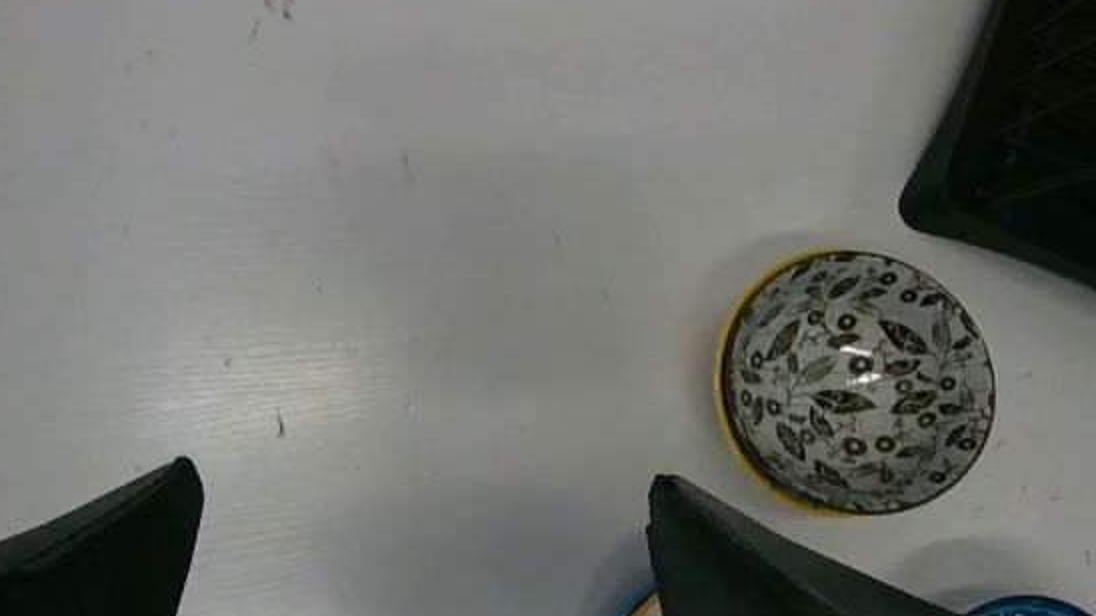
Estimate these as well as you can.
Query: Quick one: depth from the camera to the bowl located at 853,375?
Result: Approx. 0.385 metres.
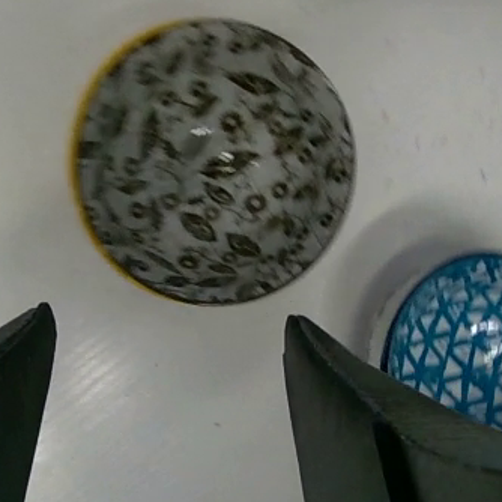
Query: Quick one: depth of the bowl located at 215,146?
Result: Approx. 0.288 metres.
